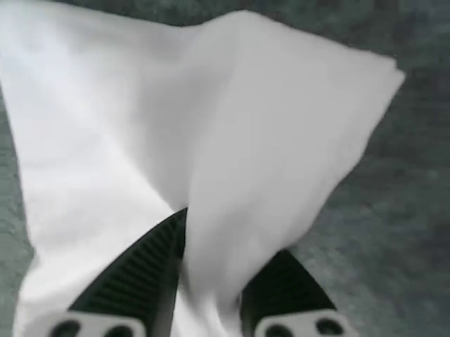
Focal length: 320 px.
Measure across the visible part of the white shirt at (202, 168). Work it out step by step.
True span ~ 14.7 cm
Endpoints: (20, 168), (351, 168)
Apparent span = 351 - 20 = 331 px
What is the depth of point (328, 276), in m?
0.153
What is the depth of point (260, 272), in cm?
9.6
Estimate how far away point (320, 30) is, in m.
0.115
